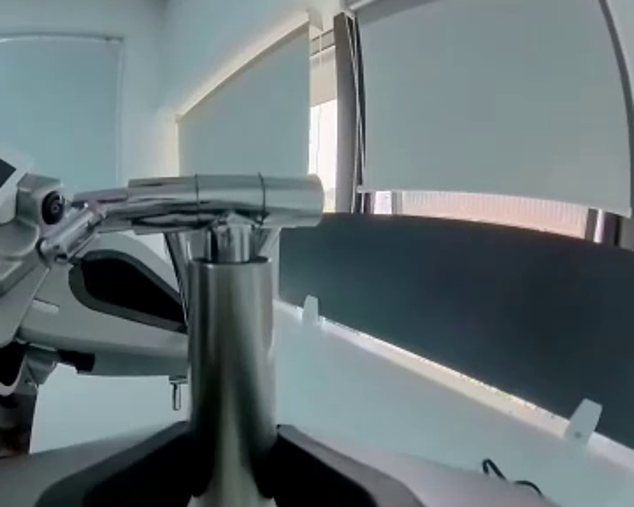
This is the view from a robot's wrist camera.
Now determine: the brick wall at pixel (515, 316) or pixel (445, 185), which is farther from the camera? not in the image
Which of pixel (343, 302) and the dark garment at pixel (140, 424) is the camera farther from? not in the image
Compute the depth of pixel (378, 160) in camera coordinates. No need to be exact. 33 inches
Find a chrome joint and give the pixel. (209, 199)
